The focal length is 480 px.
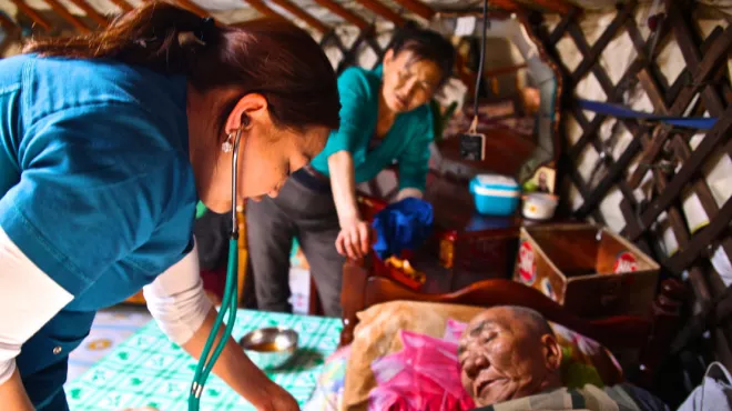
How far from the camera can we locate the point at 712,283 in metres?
1.46

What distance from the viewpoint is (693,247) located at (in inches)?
57.0

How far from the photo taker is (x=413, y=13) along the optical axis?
2.11 m

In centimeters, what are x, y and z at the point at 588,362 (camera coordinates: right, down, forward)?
(52, 37, 114)

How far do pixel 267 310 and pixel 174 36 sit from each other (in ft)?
4.66

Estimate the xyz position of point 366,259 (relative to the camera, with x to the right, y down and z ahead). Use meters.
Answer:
(0.00, 0.14, 1.23)

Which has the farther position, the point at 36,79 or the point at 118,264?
the point at 118,264

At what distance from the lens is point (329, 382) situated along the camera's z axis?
3.79 feet

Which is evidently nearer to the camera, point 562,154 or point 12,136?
point 12,136

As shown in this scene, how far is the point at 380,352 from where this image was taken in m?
1.18

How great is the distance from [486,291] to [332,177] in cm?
50

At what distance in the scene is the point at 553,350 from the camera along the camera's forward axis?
1044 mm

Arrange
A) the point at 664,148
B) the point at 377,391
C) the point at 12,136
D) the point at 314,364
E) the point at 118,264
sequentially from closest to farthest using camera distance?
1. the point at 12,136
2. the point at 118,264
3. the point at 377,391
4. the point at 314,364
5. the point at 664,148

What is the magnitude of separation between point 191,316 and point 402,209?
2.68 feet

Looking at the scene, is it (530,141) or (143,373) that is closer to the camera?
(143,373)

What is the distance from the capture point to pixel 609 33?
1.76m

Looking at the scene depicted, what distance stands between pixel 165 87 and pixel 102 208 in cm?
16

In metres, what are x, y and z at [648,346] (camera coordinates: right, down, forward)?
(0.71, 0.35, 1.22)

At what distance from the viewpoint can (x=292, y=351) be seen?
1.25m

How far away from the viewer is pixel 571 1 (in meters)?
1.75

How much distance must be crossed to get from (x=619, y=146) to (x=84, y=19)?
248 centimetres

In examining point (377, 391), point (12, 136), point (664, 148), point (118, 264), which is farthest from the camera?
point (664, 148)

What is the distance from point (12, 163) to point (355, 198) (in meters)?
0.85
